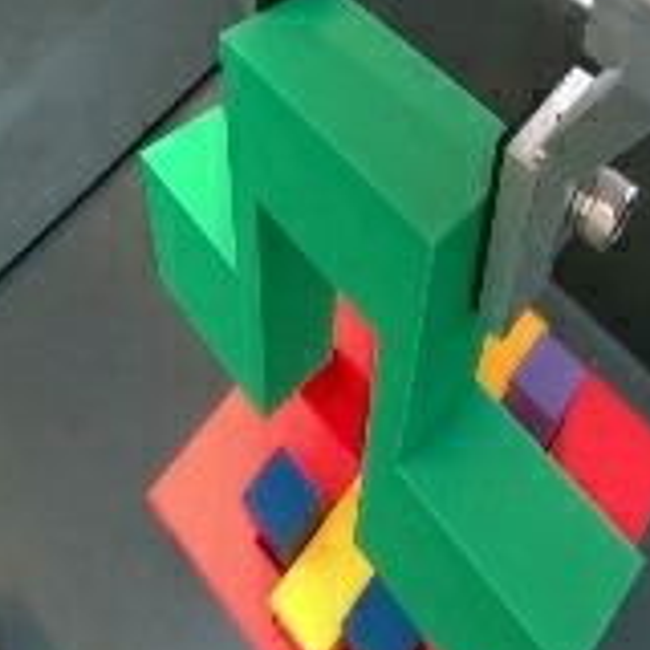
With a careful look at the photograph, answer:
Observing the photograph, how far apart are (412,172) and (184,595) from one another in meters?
0.351

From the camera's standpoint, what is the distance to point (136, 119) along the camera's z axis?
55.3cm

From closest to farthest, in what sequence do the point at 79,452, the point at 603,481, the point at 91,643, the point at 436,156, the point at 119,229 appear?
1. the point at 436,156
2. the point at 603,481
3. the point at 91,643
4. the point at 79,452
5. the point at 119,229

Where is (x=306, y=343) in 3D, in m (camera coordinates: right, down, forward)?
(-0.006, 0.004, 0.209)

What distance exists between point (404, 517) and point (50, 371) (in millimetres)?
392

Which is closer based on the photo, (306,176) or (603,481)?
(306,176)

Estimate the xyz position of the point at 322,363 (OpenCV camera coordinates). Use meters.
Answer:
(0.000, 0.010, 0.222)

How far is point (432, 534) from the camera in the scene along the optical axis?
6.18 inches

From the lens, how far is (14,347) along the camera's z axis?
49.4 centimetres

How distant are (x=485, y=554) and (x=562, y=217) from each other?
0.213 ft

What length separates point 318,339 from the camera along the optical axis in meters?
0.213

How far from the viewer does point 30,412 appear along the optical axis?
1.555 ft

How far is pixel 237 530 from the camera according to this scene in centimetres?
37.8

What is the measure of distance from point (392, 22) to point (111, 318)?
0.281m

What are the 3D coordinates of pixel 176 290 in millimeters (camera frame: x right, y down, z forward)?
(-53, -9, 231)

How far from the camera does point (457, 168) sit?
0.123 meters

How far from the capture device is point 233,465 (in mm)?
392

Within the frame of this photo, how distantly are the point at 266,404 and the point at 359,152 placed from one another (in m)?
0.100

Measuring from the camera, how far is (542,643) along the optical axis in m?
0.136

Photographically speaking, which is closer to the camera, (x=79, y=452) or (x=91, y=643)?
(x=91, y=643)

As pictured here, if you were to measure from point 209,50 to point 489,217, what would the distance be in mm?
503

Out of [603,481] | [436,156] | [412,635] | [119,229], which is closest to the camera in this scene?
[436,156]

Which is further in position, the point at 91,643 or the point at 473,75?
the point at 473,75
